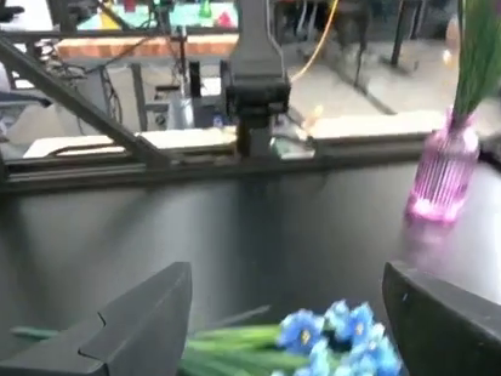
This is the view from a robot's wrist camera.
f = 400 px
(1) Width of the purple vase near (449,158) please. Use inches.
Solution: 2.6 in.
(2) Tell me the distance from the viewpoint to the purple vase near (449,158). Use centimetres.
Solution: 44.4 cm.
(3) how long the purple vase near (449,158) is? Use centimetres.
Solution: 11.8 cm.
